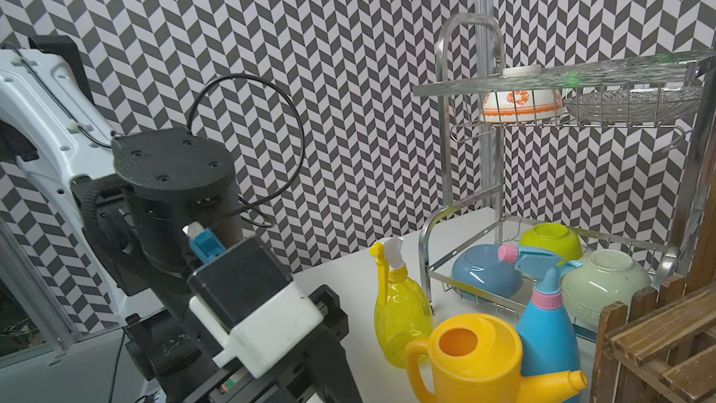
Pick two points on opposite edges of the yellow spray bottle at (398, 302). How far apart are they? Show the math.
Real span ≈ 7.4 cm
Opposite edges: (375, 305), (427, 300)
Span in the image = √((427 − 375)² + (305 − 300)²) = 52 px
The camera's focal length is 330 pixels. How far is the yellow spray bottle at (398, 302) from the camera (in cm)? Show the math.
Depth = focal length × real span ÷ span in the image = 330 × 7.4 ÷ 52 = 47.0 cm
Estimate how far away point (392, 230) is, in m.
0.908
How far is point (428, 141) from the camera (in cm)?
86.6
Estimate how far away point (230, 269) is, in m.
0.145
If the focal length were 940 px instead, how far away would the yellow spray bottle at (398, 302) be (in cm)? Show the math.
Depth = focal length × real span ÷ span in the image = 940 × 7.4 ÷ 52 = 133.8 cm
